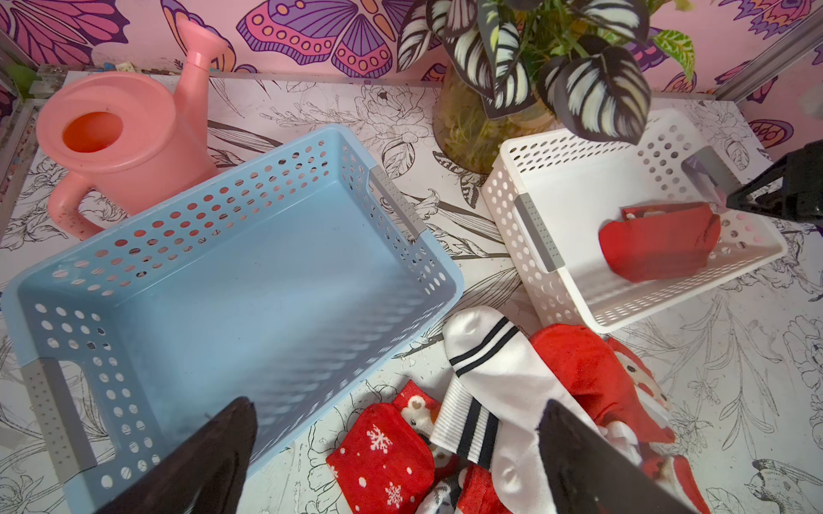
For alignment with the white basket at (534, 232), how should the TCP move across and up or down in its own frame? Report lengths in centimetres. right by 14.1, down by 2.9
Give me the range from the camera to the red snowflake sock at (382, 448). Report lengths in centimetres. 25.6
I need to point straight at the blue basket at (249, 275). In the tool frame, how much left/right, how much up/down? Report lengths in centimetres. left by 16.1, down by 7.6
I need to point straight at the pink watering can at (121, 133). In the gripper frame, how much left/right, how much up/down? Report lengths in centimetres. left by 22.8, up by 6.2
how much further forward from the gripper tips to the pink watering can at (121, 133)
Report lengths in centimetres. 19.2
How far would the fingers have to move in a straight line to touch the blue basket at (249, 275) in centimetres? 27.5
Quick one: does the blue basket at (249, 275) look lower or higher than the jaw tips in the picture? higher
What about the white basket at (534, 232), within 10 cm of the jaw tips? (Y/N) N
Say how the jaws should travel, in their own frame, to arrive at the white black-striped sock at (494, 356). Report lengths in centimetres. right by 9.4, down by 12.4, forward by 14.5
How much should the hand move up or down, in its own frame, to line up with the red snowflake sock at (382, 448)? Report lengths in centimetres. down by 17.4
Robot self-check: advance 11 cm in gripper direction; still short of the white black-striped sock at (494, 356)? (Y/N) Y
